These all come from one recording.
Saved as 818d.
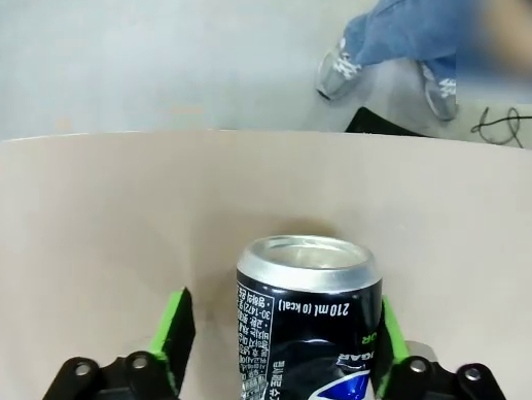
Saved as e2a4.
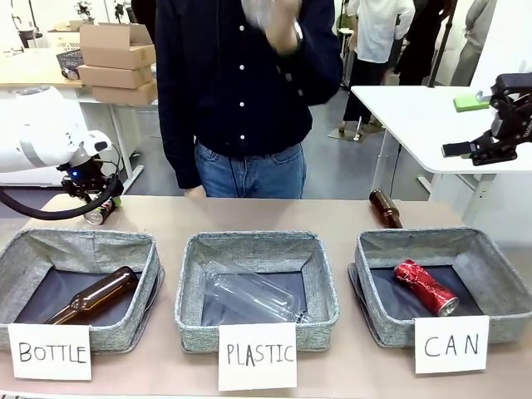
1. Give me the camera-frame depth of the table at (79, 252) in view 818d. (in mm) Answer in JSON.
{"value_mm": 153}
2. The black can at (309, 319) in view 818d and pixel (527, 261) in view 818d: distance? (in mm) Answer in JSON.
{"value_mm": 140}
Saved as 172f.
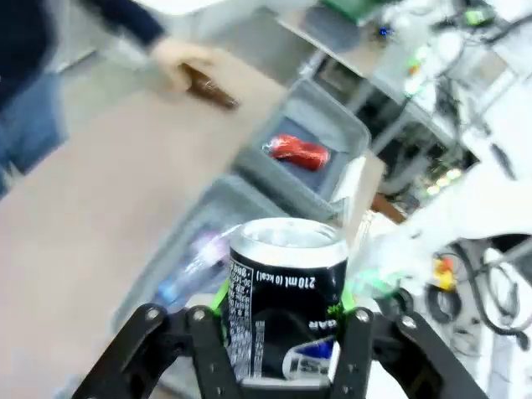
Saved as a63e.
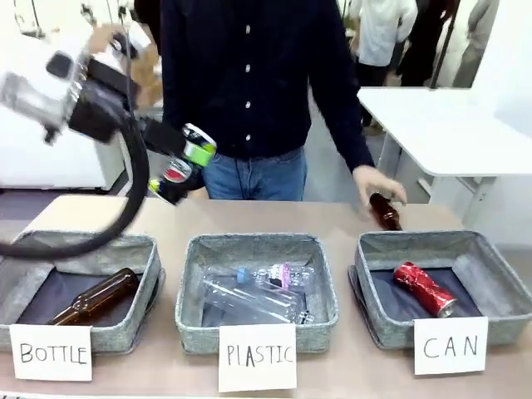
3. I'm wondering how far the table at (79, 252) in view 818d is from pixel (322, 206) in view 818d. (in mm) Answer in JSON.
{"value_mm": 110}
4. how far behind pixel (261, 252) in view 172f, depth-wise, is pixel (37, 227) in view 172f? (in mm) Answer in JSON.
{"value_mm": 294}
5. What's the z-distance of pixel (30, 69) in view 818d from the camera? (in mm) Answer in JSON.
{"value_mm": 886}
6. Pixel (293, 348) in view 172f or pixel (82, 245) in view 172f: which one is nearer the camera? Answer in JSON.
{"value": "pixel (293, 348) in view 172f"}
